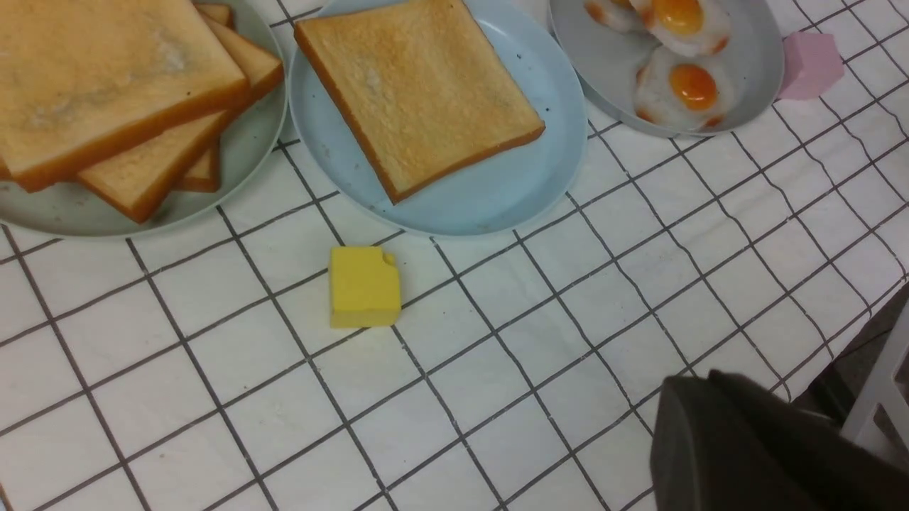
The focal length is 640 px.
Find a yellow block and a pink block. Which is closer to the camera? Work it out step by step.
Yellow block: at (363, 286), depth: about 32.5 cm
Pink block: at (809, 64), depth: about 46.3 cm
Compare the depths: 32.5 < 46.3
Closer to the camera: yellow block
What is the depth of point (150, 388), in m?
0.32
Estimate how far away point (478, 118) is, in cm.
39.2
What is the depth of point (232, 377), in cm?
32.8
